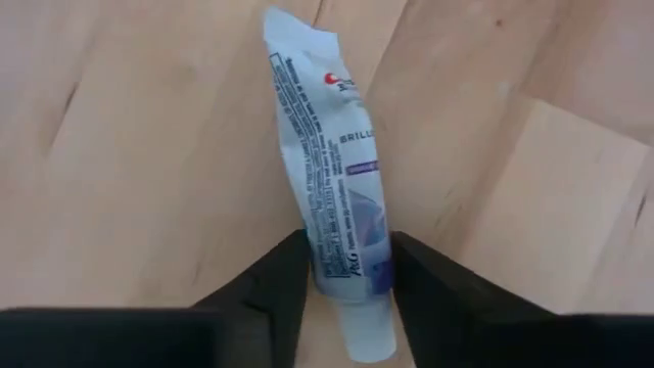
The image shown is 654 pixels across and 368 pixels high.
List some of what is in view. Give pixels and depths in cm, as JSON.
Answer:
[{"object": "small white toothpaste tube", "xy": [329, 184], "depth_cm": 8.8}]

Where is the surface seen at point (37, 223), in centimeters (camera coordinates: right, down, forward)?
(-9.8, 1.3, 11.2)

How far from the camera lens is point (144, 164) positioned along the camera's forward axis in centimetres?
11.0

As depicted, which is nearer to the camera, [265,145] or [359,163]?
[359,163]

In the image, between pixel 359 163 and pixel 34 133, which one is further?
pixel 34 133

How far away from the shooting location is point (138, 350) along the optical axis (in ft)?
0.114

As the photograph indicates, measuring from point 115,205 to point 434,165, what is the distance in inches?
4.19

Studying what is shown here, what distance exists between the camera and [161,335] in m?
0.034

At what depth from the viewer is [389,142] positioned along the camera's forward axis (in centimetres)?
10.7

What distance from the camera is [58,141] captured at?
0.112 metres

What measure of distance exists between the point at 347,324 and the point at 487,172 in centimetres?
6.5

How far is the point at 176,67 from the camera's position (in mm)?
109

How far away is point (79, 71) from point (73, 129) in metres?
0.020

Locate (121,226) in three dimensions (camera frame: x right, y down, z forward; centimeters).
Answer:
(-6.8, 1.4, 11.1)

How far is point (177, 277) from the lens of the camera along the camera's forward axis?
111mm

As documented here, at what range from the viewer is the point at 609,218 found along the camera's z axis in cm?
10.4

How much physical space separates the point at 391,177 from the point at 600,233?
68mm
